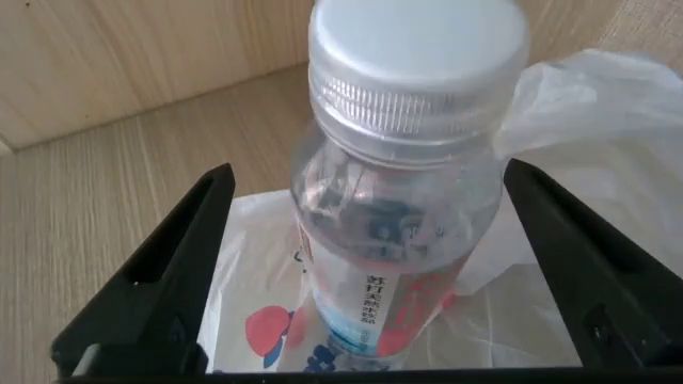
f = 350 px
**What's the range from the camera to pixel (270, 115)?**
346mm

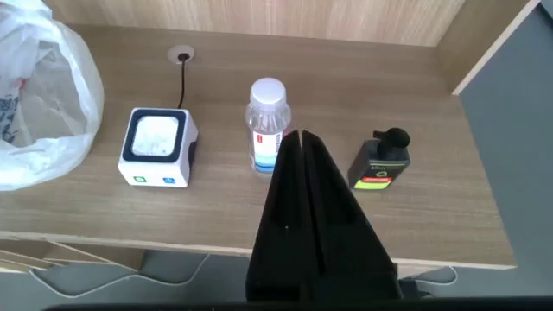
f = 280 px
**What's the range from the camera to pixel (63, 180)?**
483mm

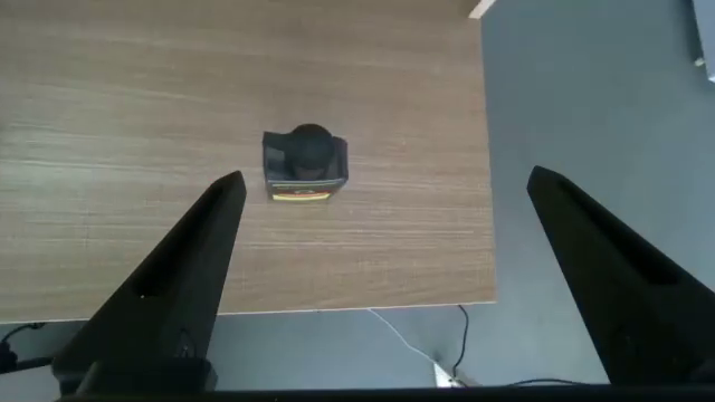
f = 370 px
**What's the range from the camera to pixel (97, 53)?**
362mm

